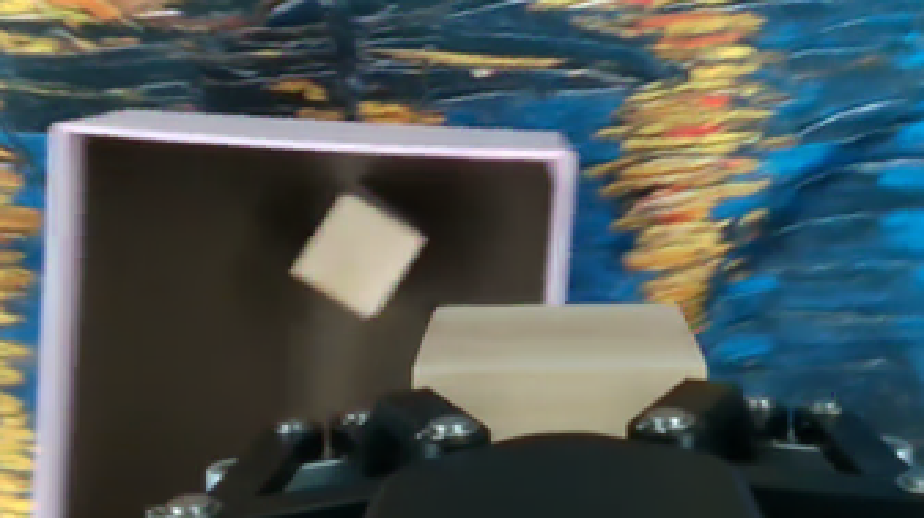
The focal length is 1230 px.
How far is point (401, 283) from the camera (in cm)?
42.4
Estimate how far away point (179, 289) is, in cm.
41.1
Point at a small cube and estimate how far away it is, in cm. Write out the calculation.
Position in the image: (352, 264)
Edge pixels: (330, 298), (388, 211)
Size in the image = √((388 - 330)² + (298 - 211)²) = 105 px
Real size ≈ 3.3 cm
Depth = focal length × real size / size in the image = 1230 × 3.3 / 105 = 38.7 cm
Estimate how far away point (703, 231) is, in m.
0.431
